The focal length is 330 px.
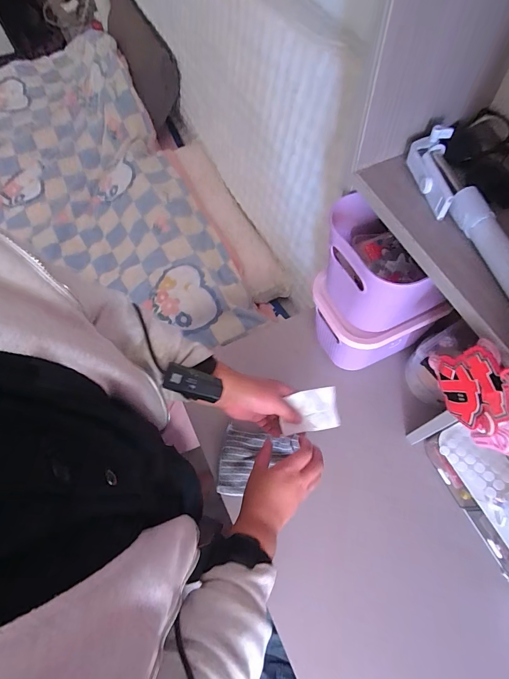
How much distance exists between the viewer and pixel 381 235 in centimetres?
48.1

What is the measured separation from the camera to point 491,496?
0.446m

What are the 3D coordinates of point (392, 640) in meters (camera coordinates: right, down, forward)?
(0.213, 0.460, 0.436)

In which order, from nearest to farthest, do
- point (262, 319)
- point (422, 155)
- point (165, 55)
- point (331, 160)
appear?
point (422, 155)
point (331, 160)
point (262, 319)
point (165, 55)

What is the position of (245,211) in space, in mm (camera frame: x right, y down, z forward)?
(-17, -375, 1081)

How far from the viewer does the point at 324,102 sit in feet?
2.133

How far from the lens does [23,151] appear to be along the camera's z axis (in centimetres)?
133.8

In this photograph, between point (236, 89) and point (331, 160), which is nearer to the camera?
point (331, 160)

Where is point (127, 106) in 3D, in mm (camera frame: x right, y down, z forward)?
(-420, -771, 1284)

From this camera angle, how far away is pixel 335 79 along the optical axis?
23.93 inches

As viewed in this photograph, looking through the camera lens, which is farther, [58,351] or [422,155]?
[422,155]

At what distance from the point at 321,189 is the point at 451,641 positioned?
0.803 m

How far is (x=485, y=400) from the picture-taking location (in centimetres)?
31.0

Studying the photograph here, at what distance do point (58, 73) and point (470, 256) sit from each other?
1.855 m

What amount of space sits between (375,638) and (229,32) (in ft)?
4.152

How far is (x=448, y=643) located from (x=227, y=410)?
1.570 feet

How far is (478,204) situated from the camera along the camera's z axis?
36.9cm

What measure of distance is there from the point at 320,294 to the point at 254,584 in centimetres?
41.9

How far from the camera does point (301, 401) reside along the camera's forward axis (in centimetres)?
50.5

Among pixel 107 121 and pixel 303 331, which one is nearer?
pixel 303 331

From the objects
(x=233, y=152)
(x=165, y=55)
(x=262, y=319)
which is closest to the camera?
(x=262, y=319)

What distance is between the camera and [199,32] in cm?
103.6

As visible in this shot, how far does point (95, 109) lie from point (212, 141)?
47.7 centimetres
